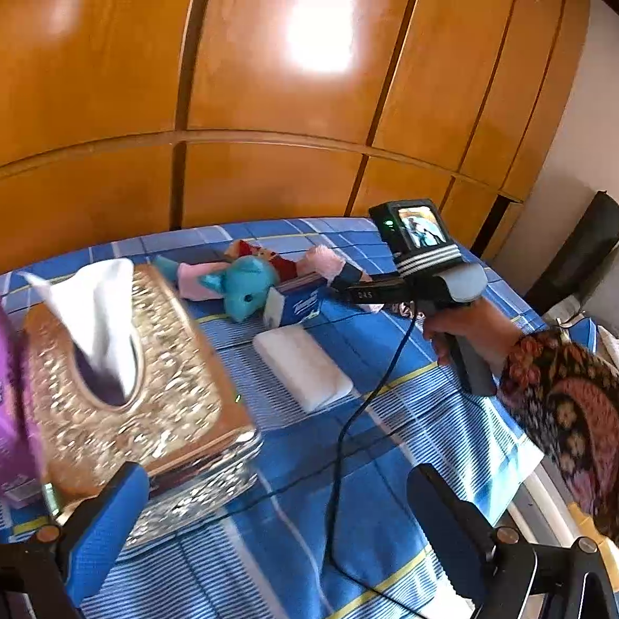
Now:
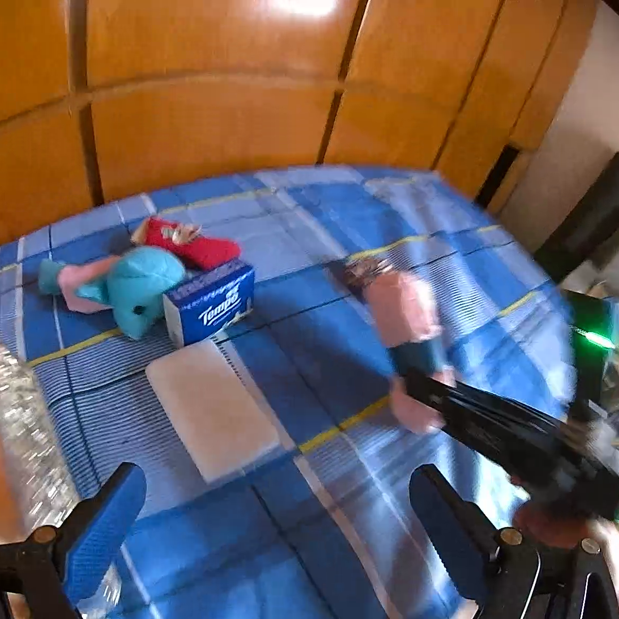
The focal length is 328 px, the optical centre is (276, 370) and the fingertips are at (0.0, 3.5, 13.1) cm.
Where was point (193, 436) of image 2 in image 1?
[295, 383]
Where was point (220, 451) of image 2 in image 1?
[315, 391]
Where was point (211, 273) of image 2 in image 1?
[301, 278]
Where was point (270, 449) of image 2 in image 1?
[345, 395]
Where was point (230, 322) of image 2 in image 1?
[307, 317]
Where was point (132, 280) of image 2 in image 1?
[250, 274]
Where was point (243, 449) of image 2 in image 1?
[328, 393]
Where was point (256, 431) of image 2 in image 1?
[336, 383]
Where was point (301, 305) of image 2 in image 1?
[353, 313]
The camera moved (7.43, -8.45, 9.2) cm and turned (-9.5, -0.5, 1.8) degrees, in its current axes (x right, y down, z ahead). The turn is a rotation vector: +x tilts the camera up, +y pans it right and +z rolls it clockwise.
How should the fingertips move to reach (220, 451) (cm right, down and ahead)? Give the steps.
Match in image 1: (315, 391)
Lens distortion: small
Corrected for the turn = (315, 391) rotated by (9.5, 0.5, -1.8) degrees = (318, 335)
Disparity in y = 335 - 451 = -116 px
Pixels from centre = 335 - 370 = -35 px
Depth = (focal length · move down - pixels from centre · move ahead) / disparity = (328 · (-8.45) - (-35) · 9.2) / (-116) = (-2771.6 - (-322)) / (-116) = -2449.6 / (-116) = 21.1 cm
Right of the camera ≈ -3.7 cm
Down from the camera ≈ 5.4 cm
From the fingertips = (right, down, depth) - fingertips = (-3.7, 5.4, 21.1) - (0.0, 3.5, 13.1) = (-3.7, 1.9, 8.0) cm
Would closing now pinch that exact spot? no
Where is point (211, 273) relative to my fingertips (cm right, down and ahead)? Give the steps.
Match in image 1: (301, 278)
Lens distortion: small
Corrected for the turn = (301, 278) rotated by (9.5, 0.5, -1.8) degrees = (302, 215)
Disparity in x = 302 - 211 = 91 px
Pixels from centre = 302 - 276 = 26 px
Depth = (focal length · move right - pixels from centre · move ahead) / disparity = (328 · 7.43 - 26 · 9.2) / 91 = (2437.04 - 239.2) / 91 = 2197.84 / 91 = 24.2 cm
Right of the camera ≈ -5.0 cm
Down from the camera ≈ -7.4 cm
From the fingertips = (right, down, depth) - fingertips = (-5.0, -7.4, 24.2) - (0.0, 3.5, 13.1) = (-5.0, -10.9, 11.1) cm
Would closing now pinch that exact spot? no
